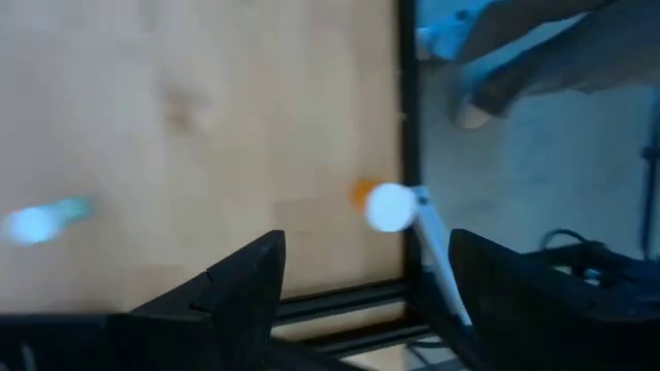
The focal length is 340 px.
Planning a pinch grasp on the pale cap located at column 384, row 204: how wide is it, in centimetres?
5.0 centimetres

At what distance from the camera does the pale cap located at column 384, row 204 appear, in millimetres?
I'd say 302 millimetres.

